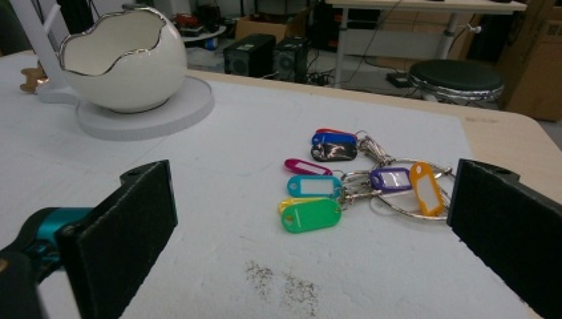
Is it the case that the surface at 517,49 is closer to the camera than the surface at 229,250? Write 1 for yes and 0 for no.
Answer: 0
distance camera the surface at 300,210
Reply in plain English.
Answer: Its depth is about 22.3 cm.
Of the surface at 149,291 and the surface at 109,162, which has the smaller depth? Reply in plain English.
Answer: The closer one is the surface at 149,291.
Range to the white egg-shaped bowl at 125,60? Reply in plain English.
Answer: Roughly 28.2 cm from the viewpoint.
